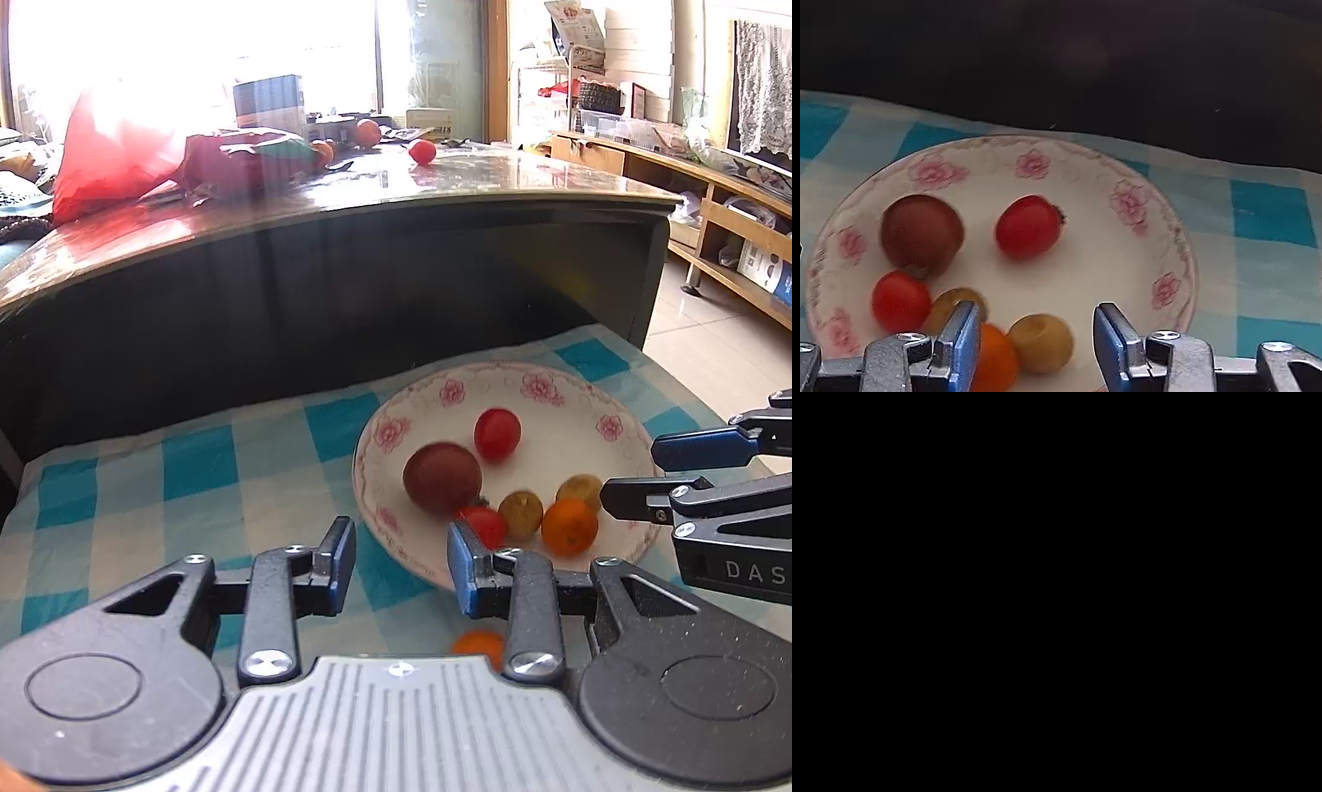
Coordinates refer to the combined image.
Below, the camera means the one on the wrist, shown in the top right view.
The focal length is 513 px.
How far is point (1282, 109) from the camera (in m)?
0.303
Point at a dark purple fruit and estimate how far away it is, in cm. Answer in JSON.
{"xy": [922, 232], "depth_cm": 23.4}
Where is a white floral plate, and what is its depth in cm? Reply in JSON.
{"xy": [1143, 250], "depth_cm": 25.3}
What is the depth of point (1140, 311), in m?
0.230
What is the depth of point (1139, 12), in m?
0.283
